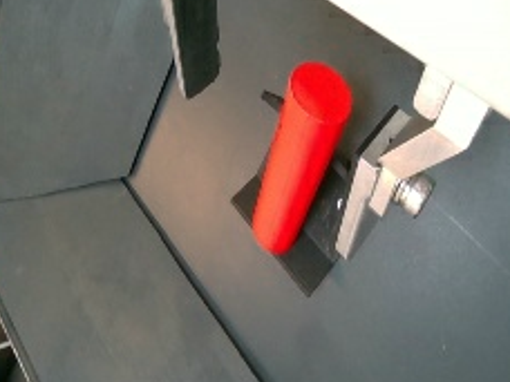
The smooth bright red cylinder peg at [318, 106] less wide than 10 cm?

Yes

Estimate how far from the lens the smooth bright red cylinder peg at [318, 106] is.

25.5 cm

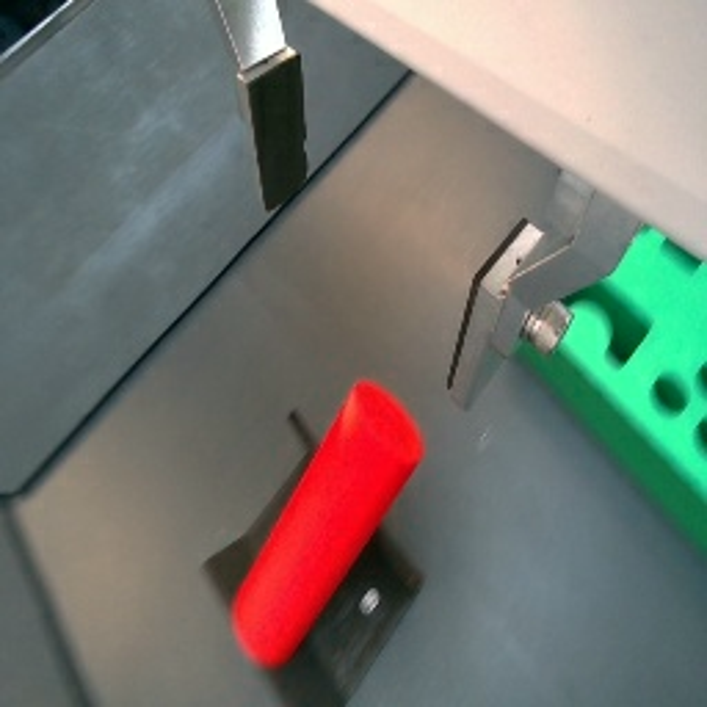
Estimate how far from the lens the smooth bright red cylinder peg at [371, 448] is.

23.0 cm

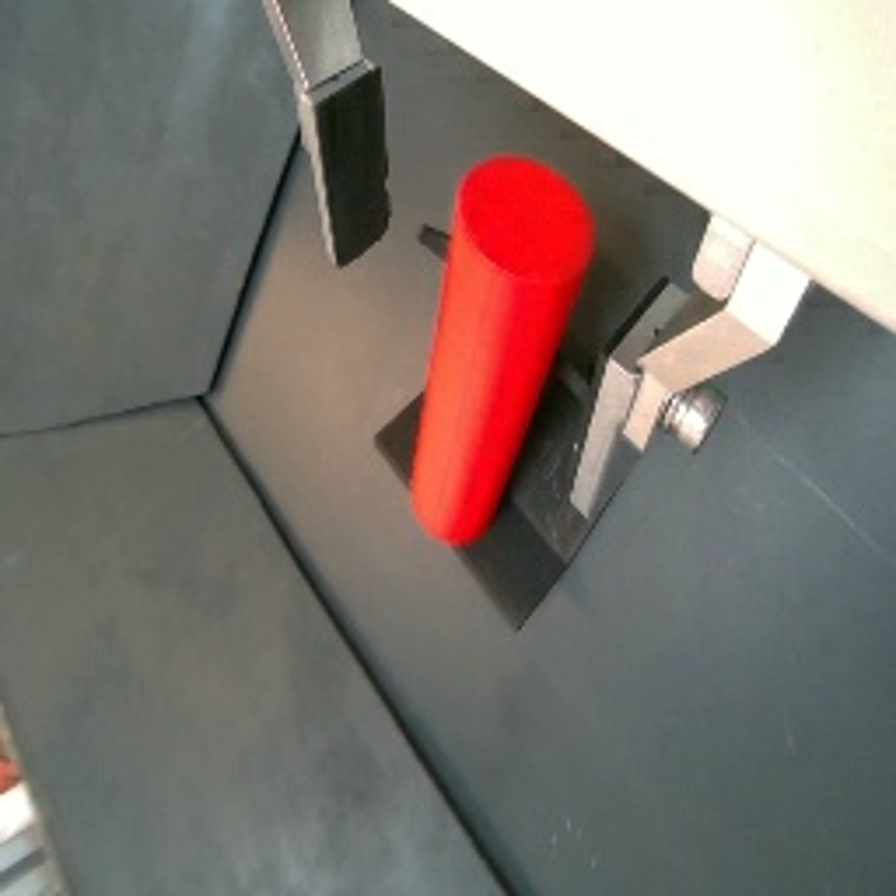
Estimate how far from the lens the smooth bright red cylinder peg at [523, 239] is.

18.5 cm

